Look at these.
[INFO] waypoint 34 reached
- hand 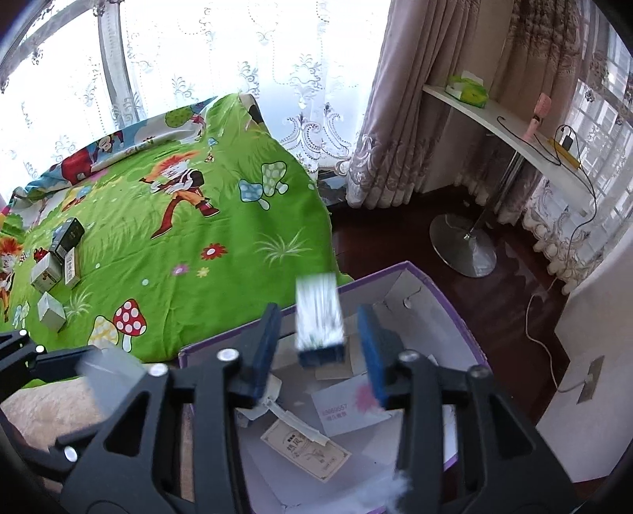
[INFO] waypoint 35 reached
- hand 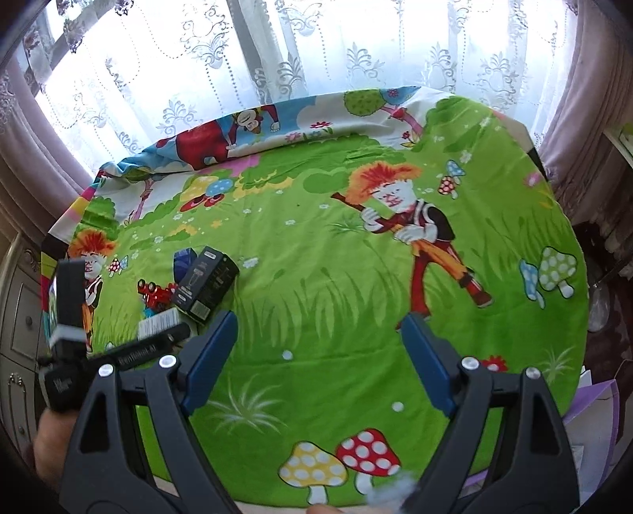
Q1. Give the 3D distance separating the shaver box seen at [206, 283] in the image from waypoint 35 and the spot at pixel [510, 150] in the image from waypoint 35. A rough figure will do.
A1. 400 millimetres.

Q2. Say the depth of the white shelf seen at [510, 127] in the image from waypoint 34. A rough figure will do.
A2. 559 millimetres.

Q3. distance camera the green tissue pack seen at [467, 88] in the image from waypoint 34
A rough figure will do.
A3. 561 millimetres.

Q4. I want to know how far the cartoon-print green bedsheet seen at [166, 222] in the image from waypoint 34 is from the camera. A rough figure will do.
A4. 328 millimetres.

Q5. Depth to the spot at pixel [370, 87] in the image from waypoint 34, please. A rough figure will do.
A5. 784 millimetres.

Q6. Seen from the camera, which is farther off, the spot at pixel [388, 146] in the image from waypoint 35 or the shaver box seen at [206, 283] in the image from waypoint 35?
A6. The spot at pixel [388, 146] in the image from waypoint 35.

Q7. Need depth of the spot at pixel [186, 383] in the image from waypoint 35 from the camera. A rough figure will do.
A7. 64 millimetres.

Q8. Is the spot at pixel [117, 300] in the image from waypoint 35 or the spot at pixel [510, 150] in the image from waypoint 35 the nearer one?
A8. The spot at pixel [510, 150] in the image from waypoint 35.

